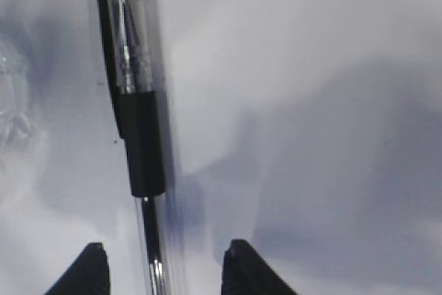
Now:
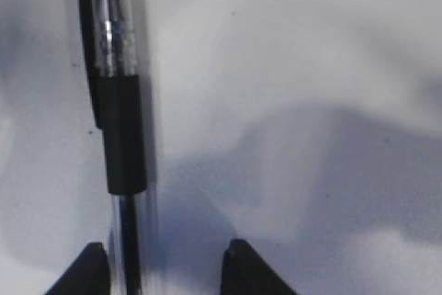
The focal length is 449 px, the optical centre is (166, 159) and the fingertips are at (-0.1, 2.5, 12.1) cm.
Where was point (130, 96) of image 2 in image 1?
[147, 110]
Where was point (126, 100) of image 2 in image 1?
[143, 114]
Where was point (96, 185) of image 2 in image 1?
[123, 186]
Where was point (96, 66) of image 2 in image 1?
[116, 85]
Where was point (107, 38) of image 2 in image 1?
[125, 60]
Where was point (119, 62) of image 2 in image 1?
[137, 81]
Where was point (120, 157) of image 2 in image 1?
[140, 164]
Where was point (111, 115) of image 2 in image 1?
[131, 127]
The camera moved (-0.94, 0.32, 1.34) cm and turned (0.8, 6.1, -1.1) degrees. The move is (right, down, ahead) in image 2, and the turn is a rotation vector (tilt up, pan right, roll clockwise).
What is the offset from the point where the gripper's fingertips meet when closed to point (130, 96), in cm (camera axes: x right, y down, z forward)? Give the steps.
Match in image 1: (147, 110)
Lens distortion: small
Without the rotation = (147, 110) rotated by (-0.8, -6.1, 1.1) degrees = (100, 115)
Parallax in x = 100 - 130 = -30 px
Pixels from centre = 100 - 166 = -66 px
Depth = (focal length · move right - pixels from centre · move ahead) / parallax = (449 · (-0.94) - (-66) · 1.34) / (-30) = (-422.06 - (-88.44)) / (-30) = -333.62 / (-30) = 11.1 cm
Right of the camera = (x - centre x) · depth / focal length = (130 - 166) · 11.1 / 449 = -0.9 cm
Down from the camera = (y - centre y) · depth / focal length = (96 - 159) · 11.1 / 449 = -1.6 cm
Offset = (right, down, depth) - fingertips = (-0.9, -1.6, 11.1) - (-0.1, 2.5, 12.1) = (-0.8, -4.1, -1.0) cm
Between the fingers? no
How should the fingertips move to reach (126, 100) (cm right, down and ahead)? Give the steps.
Match in image 1: (143, 114)
Lens distortion: small
Without the rotation = (143, 114) rotated by (-0.8, -6.1, 1.1) degrees = (96, 119)
Parallax in x = 96 - 126 = -30 px
Pixels from centre = 96 - 166 = -70 px
Depth = (focal length · move right - pixels from centre · move ahead) / parallax = (449 · (-0.94) - (-70) · 1.34) / (-30) = (-422.06 - (-93.8)) / (-30) = -328.26 / (-30) = 10.9 cm
Right of the camera = (x - centre x) · depth / focal length = (126 - 166) · 10.9 / 449 = -1.0 cm
Down from the camera = (y - centre y) · depth / focal length = (100 - 159) · 10.9 / 449 = -1.4 cm
Offset = (right, down, depth) - fingertips = (-1.0, -1.4, 10.9) - (-0.1, 2.5, 12.1) = (-0.9, -3.9, -1.2) cm
Between the fingers? no
